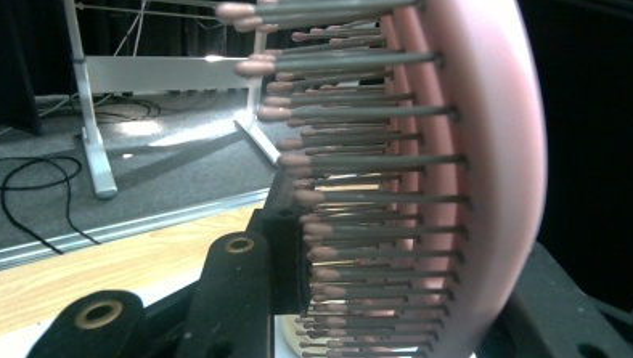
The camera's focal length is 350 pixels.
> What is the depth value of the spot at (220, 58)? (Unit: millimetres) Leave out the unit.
1634
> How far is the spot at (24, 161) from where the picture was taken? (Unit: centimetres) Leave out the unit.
139.3
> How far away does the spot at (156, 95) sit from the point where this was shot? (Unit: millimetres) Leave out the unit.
2035
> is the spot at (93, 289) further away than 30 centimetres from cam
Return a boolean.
true
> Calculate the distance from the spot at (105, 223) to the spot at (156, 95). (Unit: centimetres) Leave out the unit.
104.9
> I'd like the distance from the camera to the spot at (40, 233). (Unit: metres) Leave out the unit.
1.143
